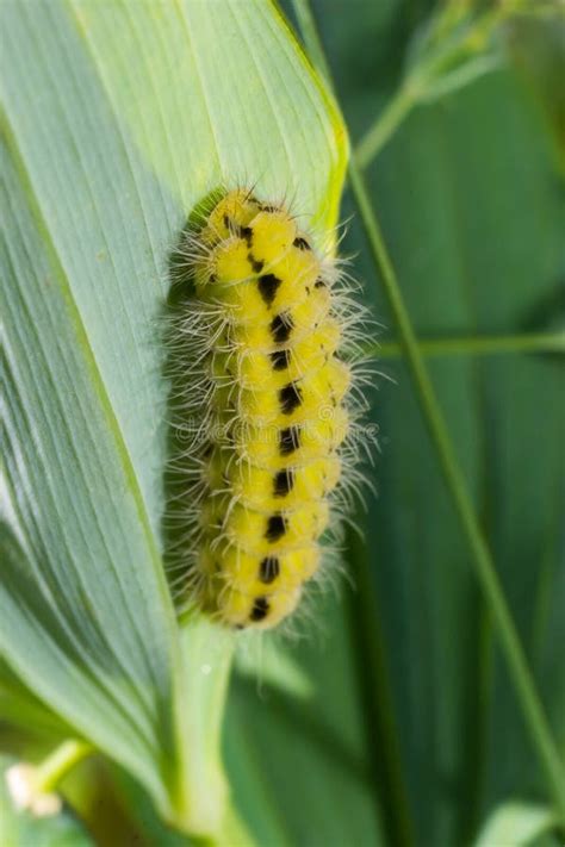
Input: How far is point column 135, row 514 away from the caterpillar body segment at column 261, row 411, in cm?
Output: 0.8
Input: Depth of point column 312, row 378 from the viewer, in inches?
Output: 2.6
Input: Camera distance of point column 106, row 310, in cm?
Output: 6.1
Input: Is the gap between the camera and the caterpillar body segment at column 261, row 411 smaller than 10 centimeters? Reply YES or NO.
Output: YES
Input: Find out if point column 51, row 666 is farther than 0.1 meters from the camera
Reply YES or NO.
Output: NO
